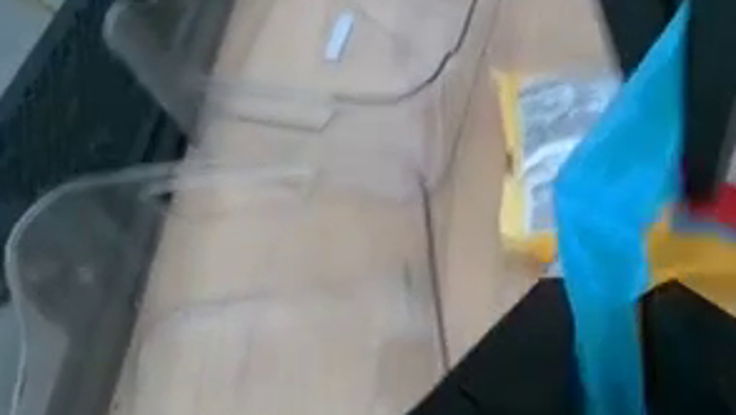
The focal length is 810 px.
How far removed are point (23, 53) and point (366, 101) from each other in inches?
58.17

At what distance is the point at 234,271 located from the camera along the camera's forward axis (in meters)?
0.453

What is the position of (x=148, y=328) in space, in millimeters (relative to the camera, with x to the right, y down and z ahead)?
(-108, 61, 443)

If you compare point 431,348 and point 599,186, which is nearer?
point 599,186

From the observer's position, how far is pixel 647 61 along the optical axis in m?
0.112

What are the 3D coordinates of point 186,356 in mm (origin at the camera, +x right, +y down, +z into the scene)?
(-87, 73, 432)

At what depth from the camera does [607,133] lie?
4.17 inches

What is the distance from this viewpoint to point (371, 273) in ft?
1.438

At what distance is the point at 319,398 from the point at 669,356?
338 millimetres

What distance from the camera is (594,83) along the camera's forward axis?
433 mm

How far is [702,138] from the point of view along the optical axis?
0.367 ft

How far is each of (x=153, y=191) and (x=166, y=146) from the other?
3.0cm

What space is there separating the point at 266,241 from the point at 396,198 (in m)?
0.073

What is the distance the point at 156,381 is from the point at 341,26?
0.242 metres

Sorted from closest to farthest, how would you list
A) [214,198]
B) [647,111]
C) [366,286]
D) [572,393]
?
[572,393] → [647,111] → [366,286] → [214,198]

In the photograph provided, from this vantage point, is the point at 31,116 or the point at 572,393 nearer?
the point at 572,393

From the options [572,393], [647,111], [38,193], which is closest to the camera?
[572,393]

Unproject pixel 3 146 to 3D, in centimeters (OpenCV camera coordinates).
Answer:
(-35.7, -6.4, 89.1)

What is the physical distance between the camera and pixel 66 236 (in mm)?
387

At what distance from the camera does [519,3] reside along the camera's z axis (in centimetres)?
52.1

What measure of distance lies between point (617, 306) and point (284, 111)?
0.424m

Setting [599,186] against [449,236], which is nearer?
[599,186]

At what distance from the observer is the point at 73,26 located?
0.962 meters
